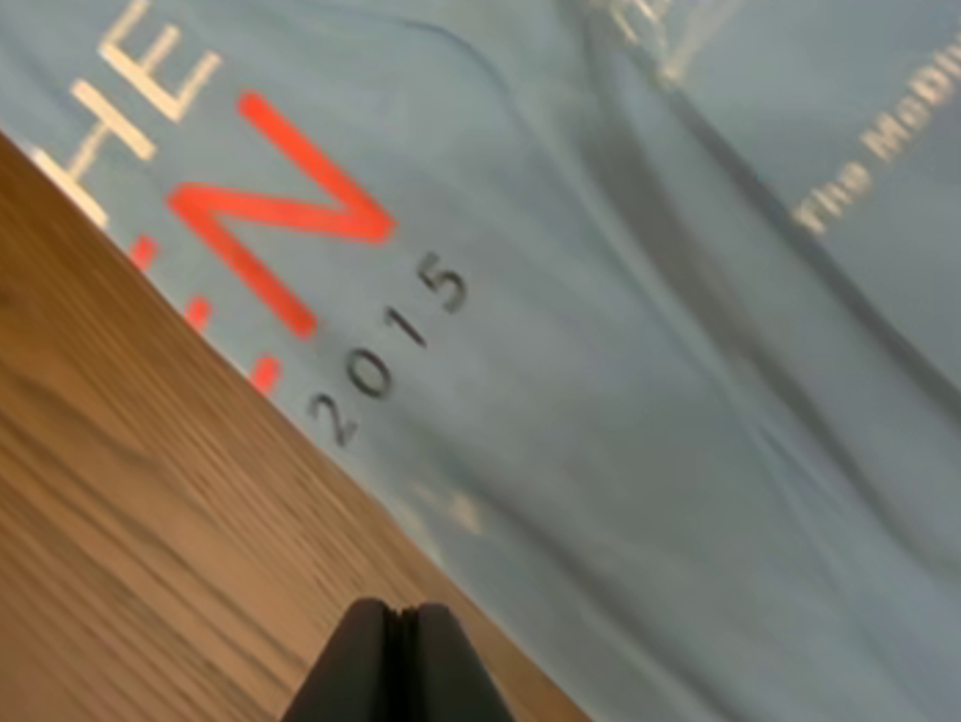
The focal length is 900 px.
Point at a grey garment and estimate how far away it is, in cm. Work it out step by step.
Pixel: (543, 326)
Endpoints: (341, 463), (670, 103)
Apparent size = √((670 - 341)² + (463 - 103)²) = 488 px
Actual size ≈ 12.4 cm
Depth = focal length · actual size / apparent size = 900 · 12.4 / 488 = 22.9 cm
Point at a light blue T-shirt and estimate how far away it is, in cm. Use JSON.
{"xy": [450, 122], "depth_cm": 23.0}
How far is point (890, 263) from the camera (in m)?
0.20
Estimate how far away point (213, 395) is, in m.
0.26
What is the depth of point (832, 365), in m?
0.21
